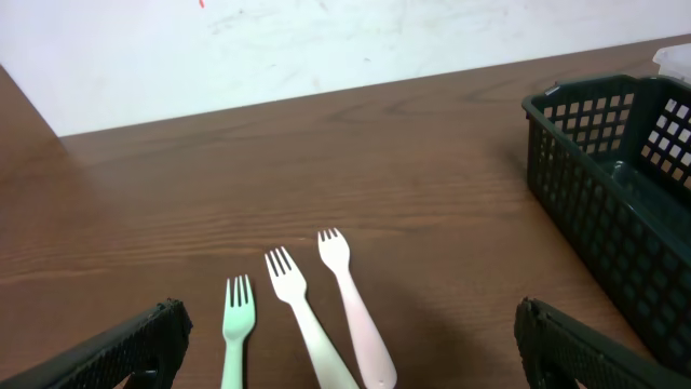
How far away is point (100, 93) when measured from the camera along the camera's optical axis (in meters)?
0.592

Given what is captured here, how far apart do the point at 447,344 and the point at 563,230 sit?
14.3cm

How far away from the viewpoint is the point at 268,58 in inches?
22.01

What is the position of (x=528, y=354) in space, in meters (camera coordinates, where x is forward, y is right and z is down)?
(0.088, 0.046, 0.041)

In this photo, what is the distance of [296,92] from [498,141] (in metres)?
0.342

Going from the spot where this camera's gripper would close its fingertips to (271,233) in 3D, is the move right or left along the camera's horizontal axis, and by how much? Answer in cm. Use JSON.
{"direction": "left", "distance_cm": 7.6}

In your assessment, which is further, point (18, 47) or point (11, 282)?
point (18, 47)

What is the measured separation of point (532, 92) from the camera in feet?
1.604

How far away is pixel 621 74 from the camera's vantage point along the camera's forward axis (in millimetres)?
304

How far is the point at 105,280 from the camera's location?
33.6 cm

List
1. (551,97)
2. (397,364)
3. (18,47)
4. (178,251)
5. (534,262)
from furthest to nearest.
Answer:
1. (18,47)
2. (178,251)
3. (551,97)
4. (534,262)
5. (397,364)

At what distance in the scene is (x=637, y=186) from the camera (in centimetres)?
31.7

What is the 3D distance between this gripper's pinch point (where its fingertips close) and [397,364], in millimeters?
163

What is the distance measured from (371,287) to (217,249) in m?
0.162

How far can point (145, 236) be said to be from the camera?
378 mm

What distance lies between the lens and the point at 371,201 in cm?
36.4

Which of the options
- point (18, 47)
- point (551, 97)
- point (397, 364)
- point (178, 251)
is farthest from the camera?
point (18, 47)

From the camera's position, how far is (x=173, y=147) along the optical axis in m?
0.534

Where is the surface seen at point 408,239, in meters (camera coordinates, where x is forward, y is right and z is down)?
(0.317, 0.054, 0.040)

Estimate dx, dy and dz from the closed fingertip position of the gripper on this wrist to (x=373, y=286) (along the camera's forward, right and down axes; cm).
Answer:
(18.9, 2.0, 4.1)

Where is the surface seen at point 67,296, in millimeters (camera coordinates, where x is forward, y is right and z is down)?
(327, -265, 96)

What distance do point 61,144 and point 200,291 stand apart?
1.693ft

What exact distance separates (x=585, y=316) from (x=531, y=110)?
161mm

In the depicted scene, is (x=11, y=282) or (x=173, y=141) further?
(x=173, y=141)

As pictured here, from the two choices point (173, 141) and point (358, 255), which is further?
point (173, 141)

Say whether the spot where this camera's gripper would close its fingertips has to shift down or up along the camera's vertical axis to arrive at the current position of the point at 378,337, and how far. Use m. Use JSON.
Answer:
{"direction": "down", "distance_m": 0.067}

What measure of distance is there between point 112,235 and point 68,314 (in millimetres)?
101
